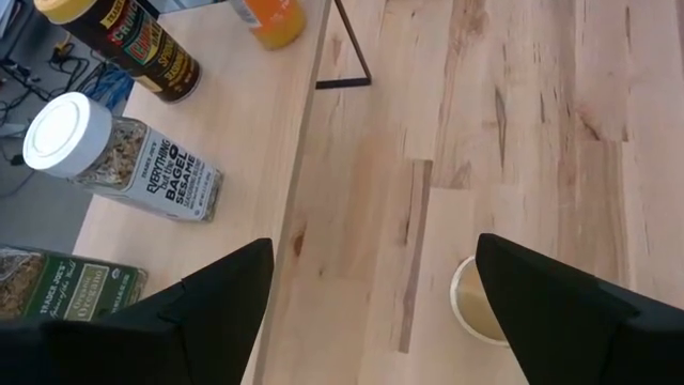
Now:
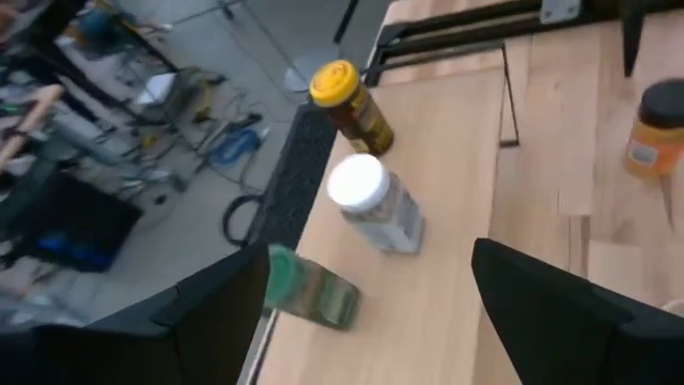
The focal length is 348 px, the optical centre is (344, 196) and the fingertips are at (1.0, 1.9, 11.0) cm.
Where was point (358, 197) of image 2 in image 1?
[59, 156]
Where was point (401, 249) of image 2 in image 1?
[183, 217]
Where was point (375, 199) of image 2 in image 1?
[84, 156]
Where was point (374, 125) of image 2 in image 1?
[157, 55]
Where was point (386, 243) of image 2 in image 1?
[160, 211]
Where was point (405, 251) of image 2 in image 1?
[190, 219]
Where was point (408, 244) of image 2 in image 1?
[189, 210]
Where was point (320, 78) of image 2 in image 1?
out of view
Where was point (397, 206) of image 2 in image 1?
[141, 164]
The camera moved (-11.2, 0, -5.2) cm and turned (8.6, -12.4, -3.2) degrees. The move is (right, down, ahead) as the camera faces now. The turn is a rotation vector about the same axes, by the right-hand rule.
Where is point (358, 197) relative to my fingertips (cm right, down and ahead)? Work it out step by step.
Match in image 1: (59, 156)
Lens distortion: small
Corrected for the turn = (59, 156) rotated by (-8.6, 12.4, 3.2) degrees = (170, 199)
Parallax in x = 170 - 358 = -188 px
Pixels from centre = 170 - 344 = -174 px
Depth = (focal length × move right - pixels from centre × move ahead) / parallax = (348 × (-11.2) - (-174) × (-5.2)) / (-188) = (-3897.6 - 904.8) / (-188) = -4802.4 / (-188) = 25.5 cm
Right of the camera = (x - centre x) × depth / focal length = (358 - 344) × 25.5 / 348 = 1.0 cm
Down from the camera = (y - centre y) × depth / focal length = (197 - 196) × 25.5 / 348 = 0.1 cm
Offset = (right, down, depth) - fingertips = (1.0, 0.1, 25.5) - (1.0, 1.9, 11.0) = (0.0, -1.8, 14.5) cm
Between the fingers? no
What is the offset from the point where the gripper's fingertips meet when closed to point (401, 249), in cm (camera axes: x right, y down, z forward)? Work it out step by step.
Match in image 1: (183, 217)
Lens distortion: small
Corrected for the turn = (183, 217) rotated by (-8.6, 12.4, 3.2) degrees = (263, 260)
Parallax in x = 263 - 401 = -138 px
Pixels from centre = 263 - 344 = -81 px
Depth = (focal length × move right - pixels from centre × move ahead) / parallax = (348 × (-11.2) - (-81) × (-5.2)) / (-138) = (-3897.6 - 421.2) / (-138) = -4318.8 / (-138) = 31.3 cm
Right of the camera = (x - centre x) × depth / focal length = (401 - 344) × 31.3 / 348 = 5.1 cm
Down from the camera = (y - centre y) × depth / focal length = (249 - 196) × 31.3 / 348 = 4.8 cm
Offset = (right, down, depth) - fingertips = (5.1, 4.8, 31.3) - (1.0, 1.9, 11.0) = (4.1, 2.9, 20.3) cm
Between the fingers? no
